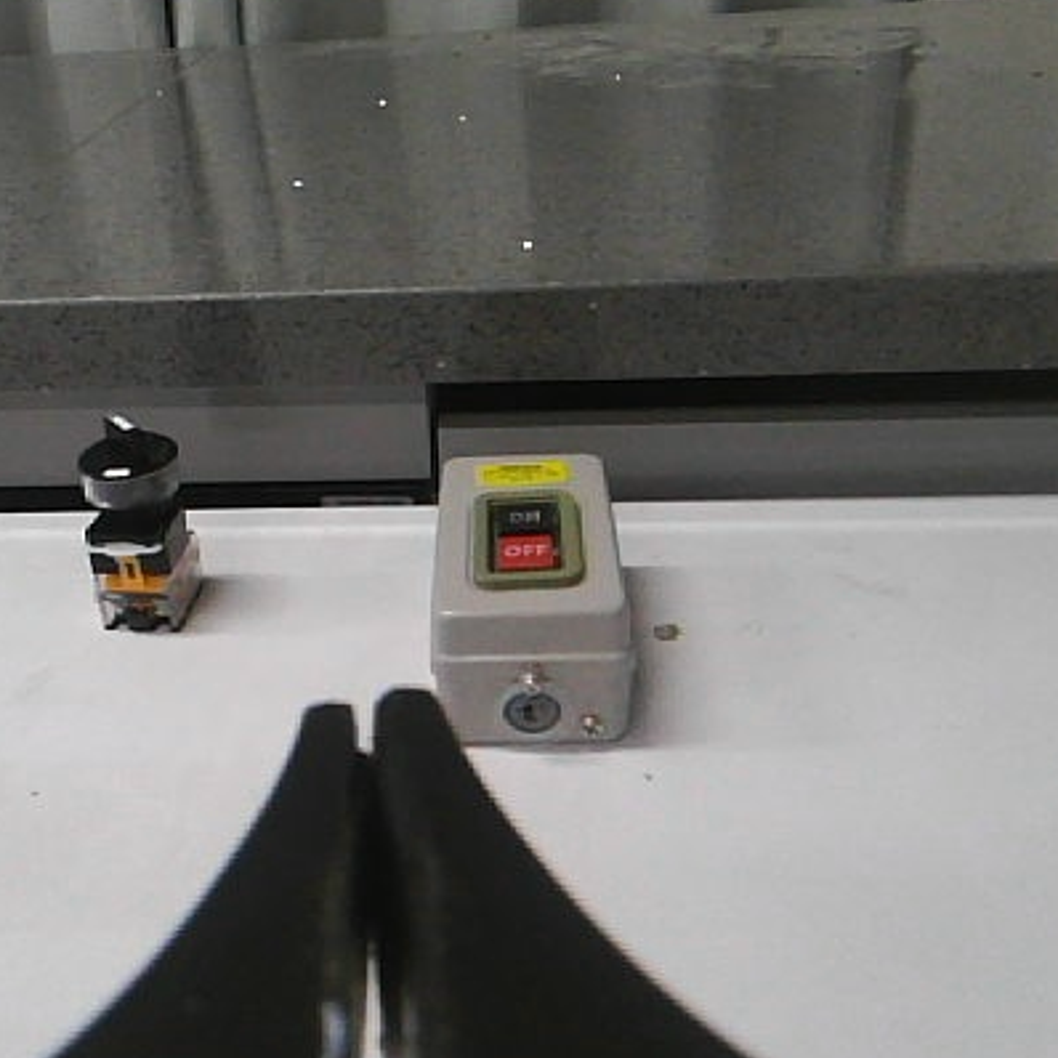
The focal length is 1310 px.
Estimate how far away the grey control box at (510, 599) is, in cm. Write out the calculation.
Physical size: about 5.5 cm
Endpoints: (434, 599), (626, 599)
Size in the image = 626 - 434 = 192 px
Distance = focal length * physical size / size in the image = 1310 * 5.5 / 192 = 37.5 cm
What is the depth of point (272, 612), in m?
0.475
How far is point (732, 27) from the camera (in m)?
0.989
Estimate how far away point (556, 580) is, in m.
0.385
